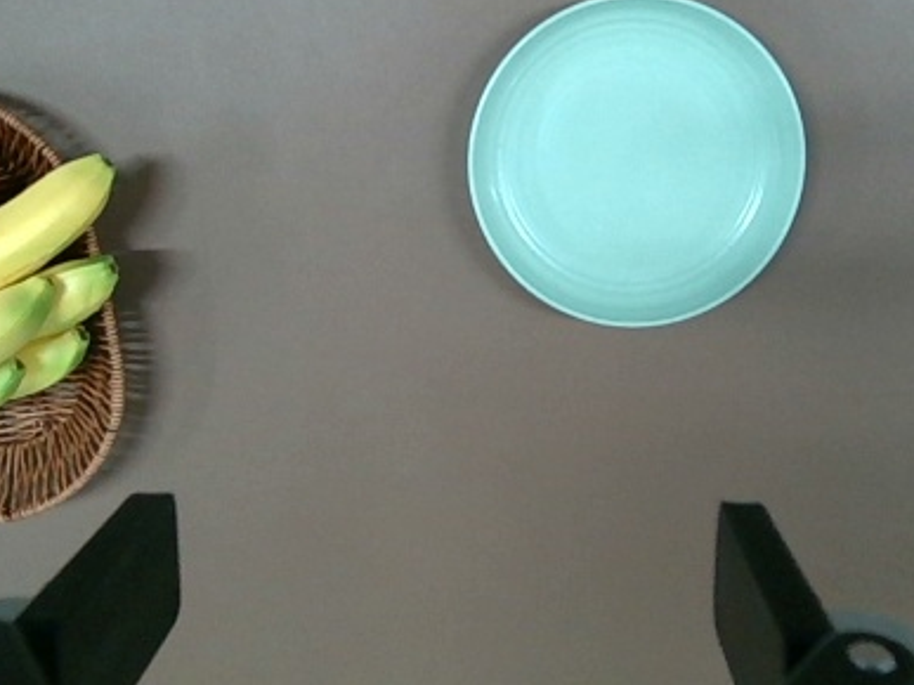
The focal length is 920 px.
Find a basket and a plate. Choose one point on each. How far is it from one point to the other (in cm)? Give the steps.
Basket: at (3, 461), depth ≈ 59.6 cm
Plate: at (634, 159), depth ≈ 56.1 cm
Offset in the image plane ≈ 45.2 cm
Depth offset = 59.6 - 56.1 = 3.5 cm
Total distance = √(offset in the image plane² + depth offset²) = √(45.2² + 3.5²) = 45.3 cm
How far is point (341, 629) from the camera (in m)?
0.628
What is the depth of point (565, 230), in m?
0.568
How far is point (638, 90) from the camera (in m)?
0.554
